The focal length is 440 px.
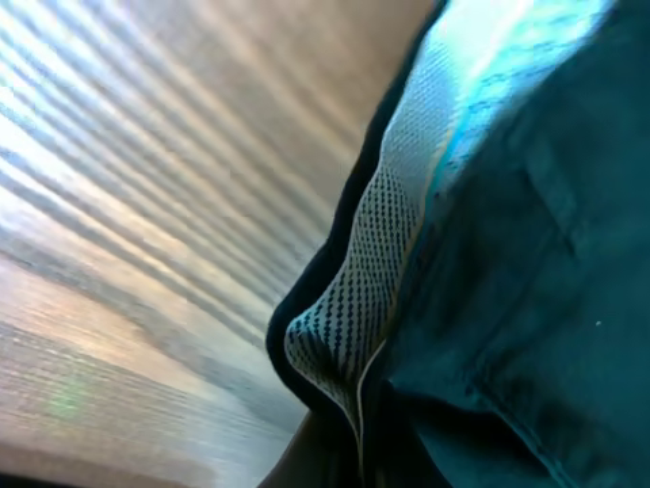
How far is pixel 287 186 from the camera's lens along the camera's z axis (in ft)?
0.499

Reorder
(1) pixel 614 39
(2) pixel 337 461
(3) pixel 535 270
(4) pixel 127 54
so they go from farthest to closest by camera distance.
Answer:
(3) pixel 535 270
(1) pixel 614 39
(4) pixel 127 54
(2) pixel 337 461

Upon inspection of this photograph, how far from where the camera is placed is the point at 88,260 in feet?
0.505

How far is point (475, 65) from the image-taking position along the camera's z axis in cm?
14.0

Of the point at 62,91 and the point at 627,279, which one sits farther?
the point at 627,279

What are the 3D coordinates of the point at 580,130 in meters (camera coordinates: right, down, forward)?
(0.099, -0.044, 0.162)

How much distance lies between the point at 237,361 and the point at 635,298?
0.655ft

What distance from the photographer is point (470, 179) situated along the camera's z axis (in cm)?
16.5

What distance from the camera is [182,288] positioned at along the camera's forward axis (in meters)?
0.167

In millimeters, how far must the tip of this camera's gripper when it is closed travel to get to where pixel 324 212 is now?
80

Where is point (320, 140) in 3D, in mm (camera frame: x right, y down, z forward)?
(-1, -34, 145)

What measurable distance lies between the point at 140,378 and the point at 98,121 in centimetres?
10.9

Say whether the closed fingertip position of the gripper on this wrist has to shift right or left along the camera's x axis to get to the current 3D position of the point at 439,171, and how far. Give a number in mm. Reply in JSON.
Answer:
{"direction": "right", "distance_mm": 34}

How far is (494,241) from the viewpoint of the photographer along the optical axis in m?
0.184

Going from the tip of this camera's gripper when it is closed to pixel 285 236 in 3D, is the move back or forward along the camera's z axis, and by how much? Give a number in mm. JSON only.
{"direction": "forward", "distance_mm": 68}

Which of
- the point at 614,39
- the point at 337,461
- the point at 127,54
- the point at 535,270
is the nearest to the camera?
the point at 337,461

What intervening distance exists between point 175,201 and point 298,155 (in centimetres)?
4.3

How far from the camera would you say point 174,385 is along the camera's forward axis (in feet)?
0.640

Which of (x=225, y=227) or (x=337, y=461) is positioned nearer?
(x=337, y=461)

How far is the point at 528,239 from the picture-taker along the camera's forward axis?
186mm

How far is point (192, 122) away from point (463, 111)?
0.290 ft

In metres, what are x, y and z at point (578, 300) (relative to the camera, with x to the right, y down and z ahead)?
(0.128, 0.028, 0.210)

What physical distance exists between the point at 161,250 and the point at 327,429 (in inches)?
4.21

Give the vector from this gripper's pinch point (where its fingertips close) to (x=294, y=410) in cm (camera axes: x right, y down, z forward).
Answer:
(-2.2, 4.9, 12.7)

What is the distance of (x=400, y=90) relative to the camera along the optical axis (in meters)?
0.140
